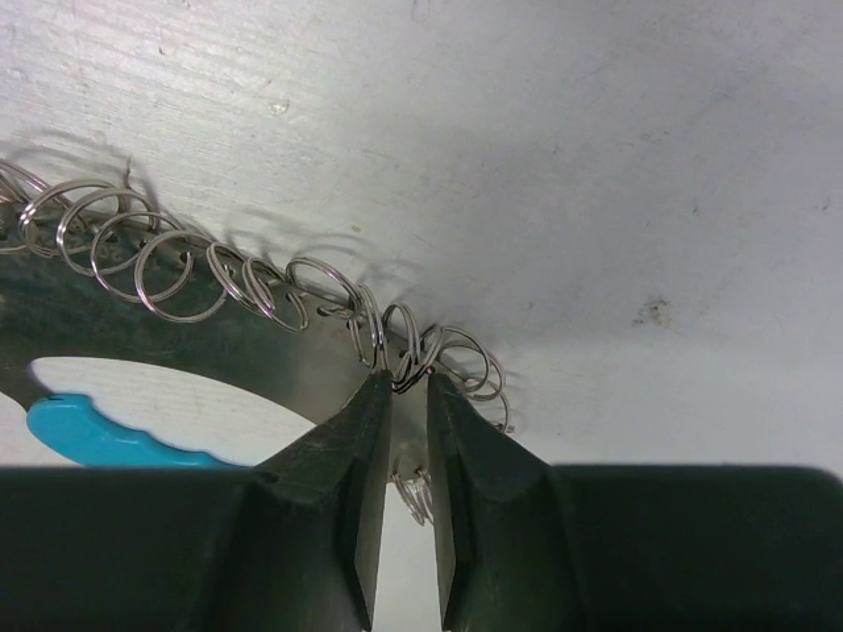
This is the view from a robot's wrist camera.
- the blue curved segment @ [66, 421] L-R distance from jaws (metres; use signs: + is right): -0.118
